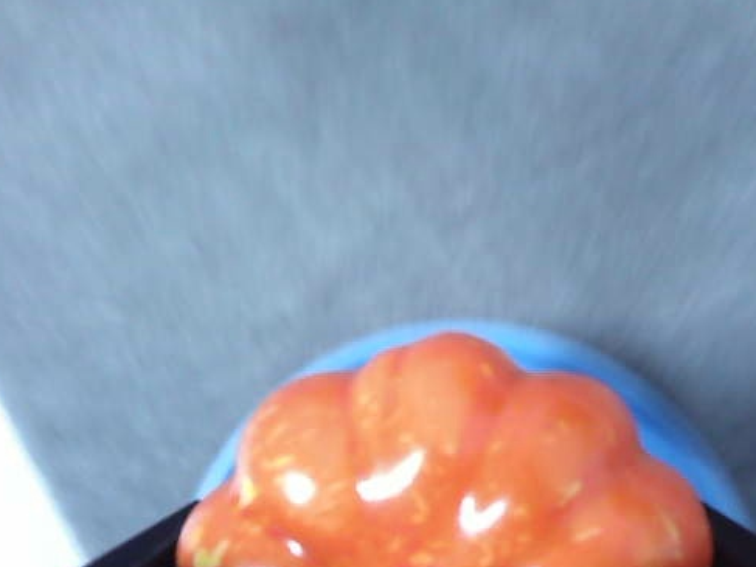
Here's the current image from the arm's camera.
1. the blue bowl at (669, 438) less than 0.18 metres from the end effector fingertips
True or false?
True.
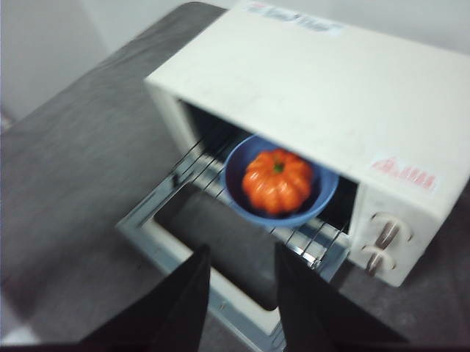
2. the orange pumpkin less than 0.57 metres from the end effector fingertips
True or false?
True.
